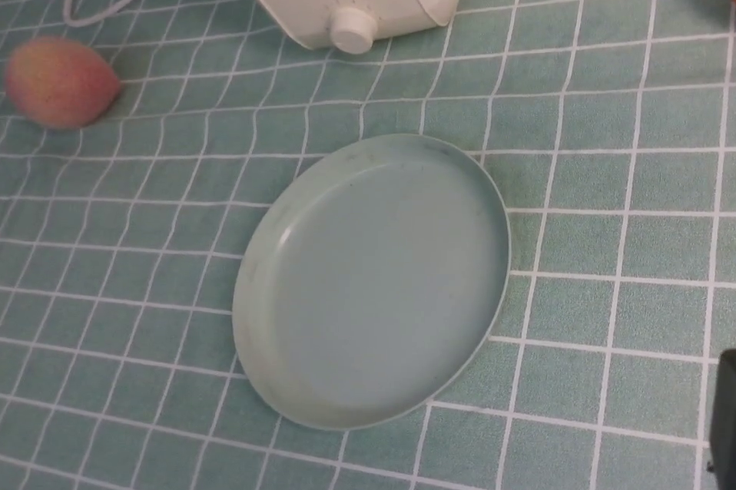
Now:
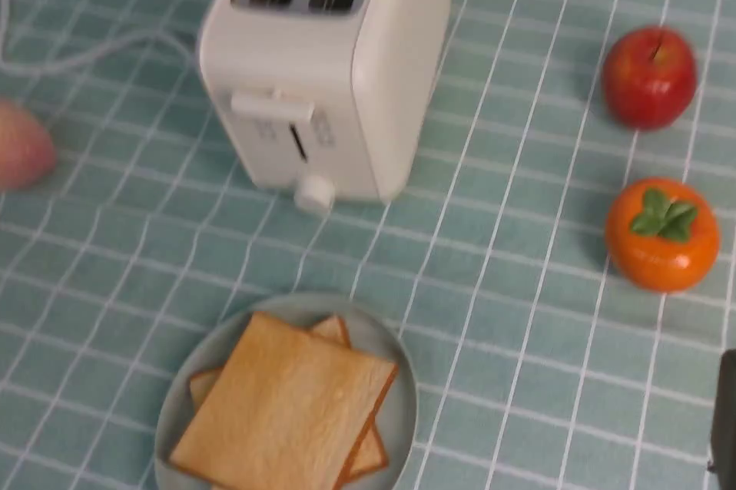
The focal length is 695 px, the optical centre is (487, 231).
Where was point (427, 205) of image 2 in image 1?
[492, 19]
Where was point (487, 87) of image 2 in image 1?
out of view
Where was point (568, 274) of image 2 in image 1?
[681, 43]
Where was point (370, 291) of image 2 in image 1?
[441, 123]
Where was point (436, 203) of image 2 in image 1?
[503, 15]
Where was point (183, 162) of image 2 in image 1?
[236, 53]
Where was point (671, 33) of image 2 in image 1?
out of view
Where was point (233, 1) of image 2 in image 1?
out of view
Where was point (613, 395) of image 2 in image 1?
out of view
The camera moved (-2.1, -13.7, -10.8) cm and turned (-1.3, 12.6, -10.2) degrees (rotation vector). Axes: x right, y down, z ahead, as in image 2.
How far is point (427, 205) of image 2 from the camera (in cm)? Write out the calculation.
Match in image 1: (492, 19)
Lens distortion: small
With the camera's turn undone = (492, 19) rotated by (1.3, -12.6, 10.2) degrees = (378, -12)
Shift in y = -12 - 205 = -217 px
Pixels from centre = -12 - 231 = -243 px
Depth = (focal length * move down - pixels from centre * move ahead) / shift = (695 * (-13.7) - (-243) * (-10.8)) / (-217) = (-9521.5 - 2624.4) / (-217) = -12145.9 / (-217) = 56.0 cm
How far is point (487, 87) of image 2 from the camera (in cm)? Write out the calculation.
Match in image 1: out of view, so can't triangulate
Depth by eye ≈ 58.9 cm
